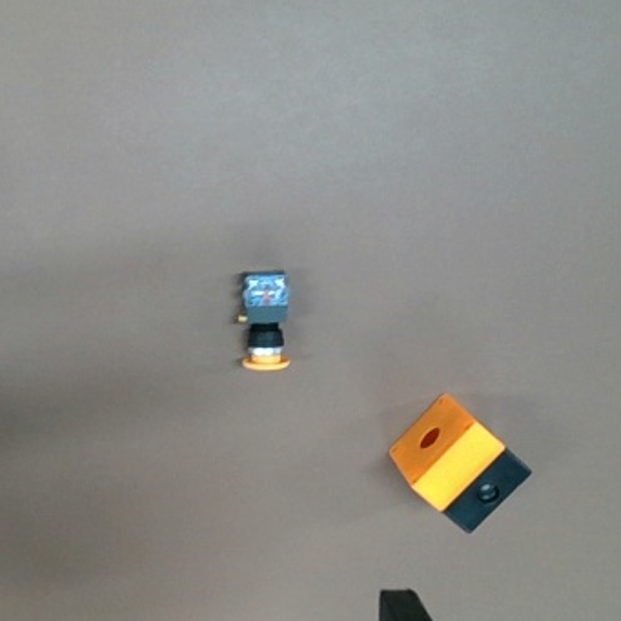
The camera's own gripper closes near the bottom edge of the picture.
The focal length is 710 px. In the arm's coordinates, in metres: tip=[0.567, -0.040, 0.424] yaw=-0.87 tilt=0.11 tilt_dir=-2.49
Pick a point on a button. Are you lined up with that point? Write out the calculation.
Button: pixel (263, 325)
Spot straight below the gripper: (203, 302)
Gap right in the picture ≈ 0.048 m
Gap up in the picture ≈ -0.017 m
Picture right, in the arm's axes = (cos(yaw), sin(yaw)) = (cos(-0.87), sin(-0.87)) = (0.645, -0.764)
Picture up, in the arm's axes = (-sin(yaw), cos(yaw)) = (0.764, 0.645)
Move = gap right * picture right + gap up * picture up = 0.048 * (0.645, -0.764) + (-0.017) * (0.764, 0.645) = (0.018, -0.048) m
New position = tip + move = (0.567, -0.040) + (0.018, -0.048) = (0.585, -0.088) m
Distance to move = sqrt(0.018^2 + (-0.048)^2) = 0.051 m
Lined up (within 0.02 m)? 0.051 >= 0.02, so no
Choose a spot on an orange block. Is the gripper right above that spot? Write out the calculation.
Orange block: pixel (458, 461)
Spot straight below the gripper: (203, 302)
Gap right in the picture ≈ 0.194 m
Gap up in the picture ≈ -0.114 m
Picture right, in the arm's axes = (cos(yaw), sin(yaw)) = (cos(-0.87), sin(-0.87)) = (0.645, -0.764)
Picture up, in the arm's axes = (-sin(yaw), cos(yaw)) = (0.764, 0.645)
Move = gap right * picture right + gap up * picture up = 0.194 * (0.645, -0.764) + (-0.114) * (0.764, 0.645) = (0.038, -0.222) m
New position = tip + move = (0.567, -0.040) + (0.038, -0.222) = (0.605, -0.262) m
Distance to move = sqrt(0.038^2 + (-0.222)^2) = 0.225 m
Lined up (within 0.02 m)? 0.225 >= 0.02, so no
